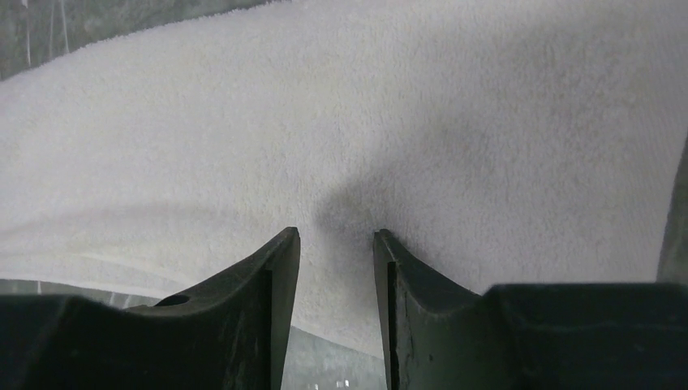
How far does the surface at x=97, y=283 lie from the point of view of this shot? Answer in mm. Close to 235 millimetres.
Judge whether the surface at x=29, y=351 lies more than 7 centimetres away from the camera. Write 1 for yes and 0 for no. 0
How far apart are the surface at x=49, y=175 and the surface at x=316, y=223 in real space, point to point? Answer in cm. The distance is about 22.1 centimetres.
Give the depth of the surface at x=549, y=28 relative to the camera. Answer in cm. The depth is 12.2 centimetres.
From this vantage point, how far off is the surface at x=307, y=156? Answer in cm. The depth is 16.4 centimetres.
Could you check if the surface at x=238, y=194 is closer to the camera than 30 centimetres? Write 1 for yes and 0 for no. 1
